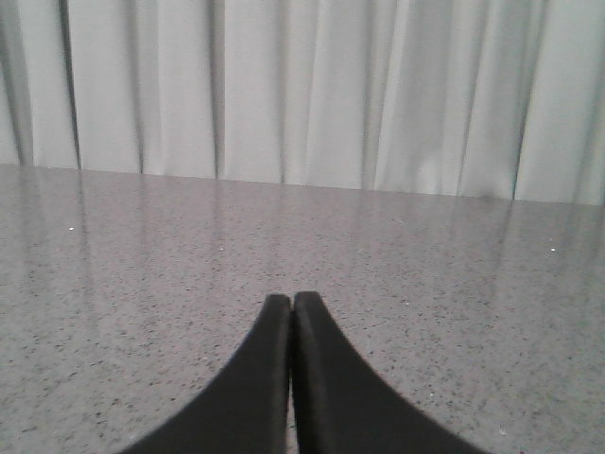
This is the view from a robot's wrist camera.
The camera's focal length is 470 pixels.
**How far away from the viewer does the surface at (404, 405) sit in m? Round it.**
0.07

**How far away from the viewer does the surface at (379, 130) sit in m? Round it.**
0.77

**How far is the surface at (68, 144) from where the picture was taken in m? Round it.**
0.81

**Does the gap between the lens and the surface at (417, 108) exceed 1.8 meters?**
nope

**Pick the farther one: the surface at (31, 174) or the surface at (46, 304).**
surface at (31, 174)

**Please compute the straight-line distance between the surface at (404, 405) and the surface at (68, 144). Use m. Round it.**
0.85

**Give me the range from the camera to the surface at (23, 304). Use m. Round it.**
0.37

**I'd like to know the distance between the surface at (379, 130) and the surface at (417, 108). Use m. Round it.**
0.07

